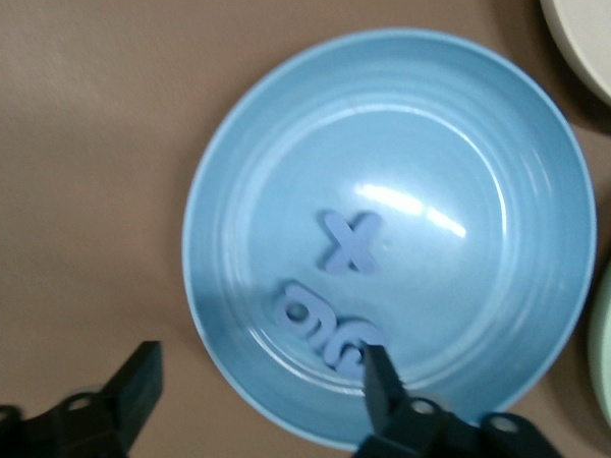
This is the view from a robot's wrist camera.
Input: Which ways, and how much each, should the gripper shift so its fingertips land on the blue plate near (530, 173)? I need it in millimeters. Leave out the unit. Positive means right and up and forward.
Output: +132, +81, +40
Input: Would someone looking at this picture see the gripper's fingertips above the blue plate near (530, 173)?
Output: no
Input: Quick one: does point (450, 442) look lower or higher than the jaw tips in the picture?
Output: lower
